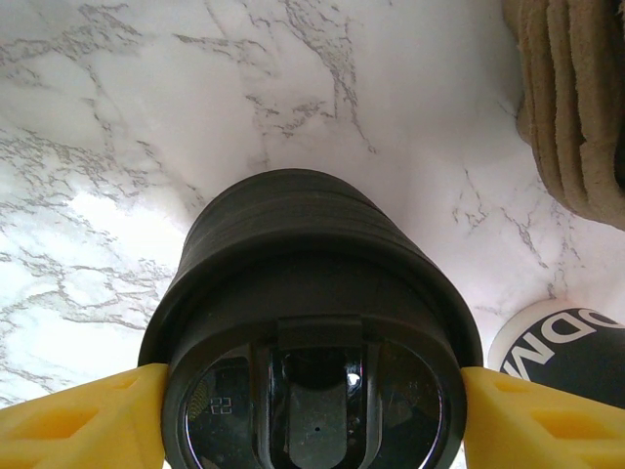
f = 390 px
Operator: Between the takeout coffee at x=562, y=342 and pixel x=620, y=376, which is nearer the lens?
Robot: pixel x=620, y=376
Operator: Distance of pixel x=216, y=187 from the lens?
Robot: 143 millimetres
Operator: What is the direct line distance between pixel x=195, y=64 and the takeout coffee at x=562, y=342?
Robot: 188 millimetres
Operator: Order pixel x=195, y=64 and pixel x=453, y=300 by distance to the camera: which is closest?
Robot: pixel x=453, y=300
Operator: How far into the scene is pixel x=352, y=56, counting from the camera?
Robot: 135 millimetres
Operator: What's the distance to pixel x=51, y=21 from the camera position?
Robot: 114 millimetres
